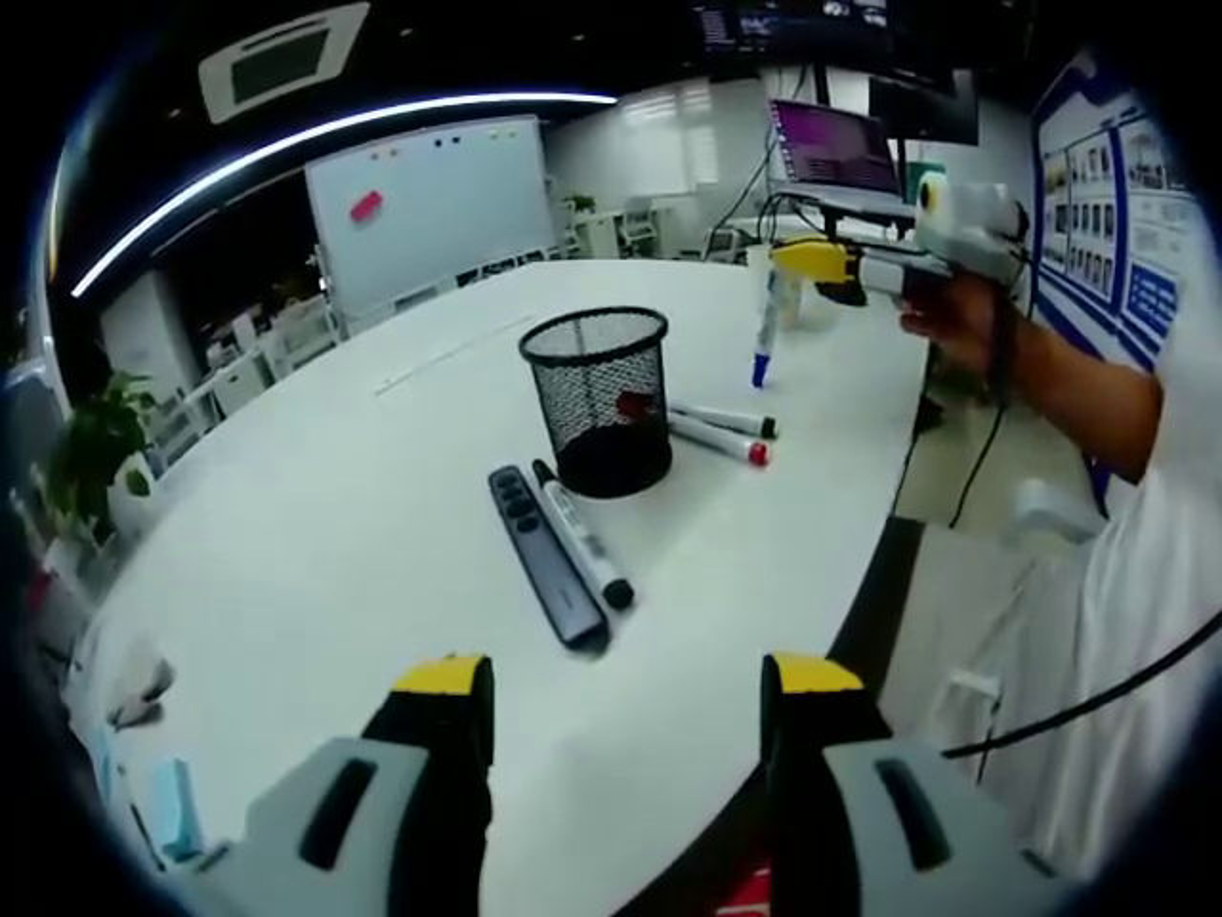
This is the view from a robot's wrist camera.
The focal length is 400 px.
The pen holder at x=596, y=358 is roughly 73 millimeters across.
